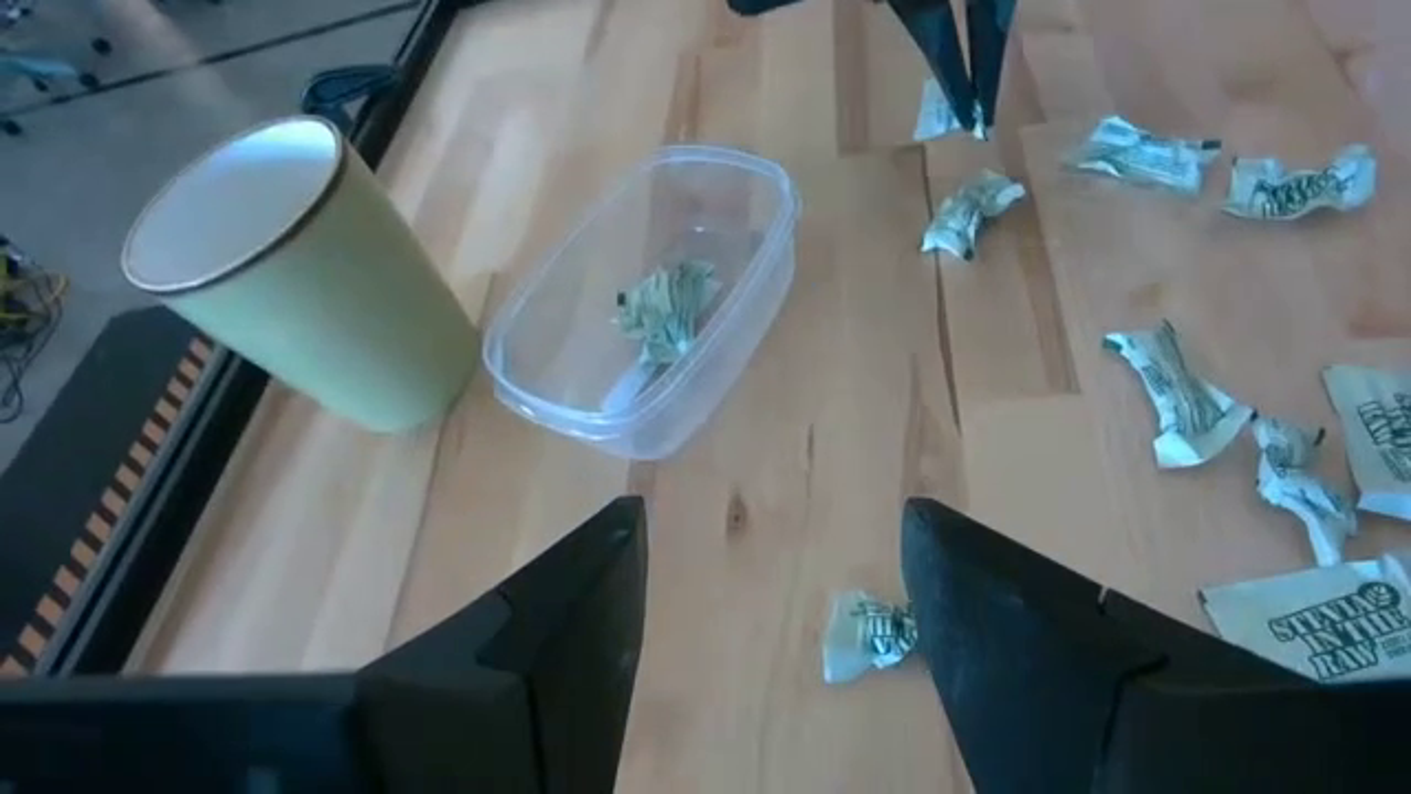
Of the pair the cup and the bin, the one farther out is the bin.
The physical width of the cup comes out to 3.4 inches.
